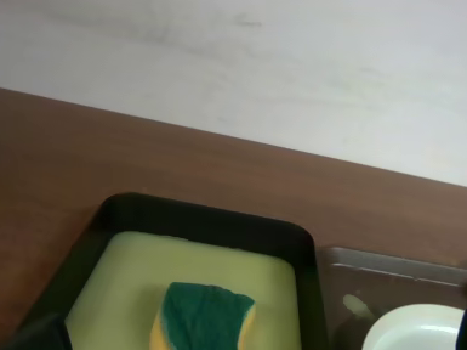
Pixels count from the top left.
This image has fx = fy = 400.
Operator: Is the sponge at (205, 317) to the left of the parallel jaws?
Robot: yes
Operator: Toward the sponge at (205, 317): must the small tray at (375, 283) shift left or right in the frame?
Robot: left
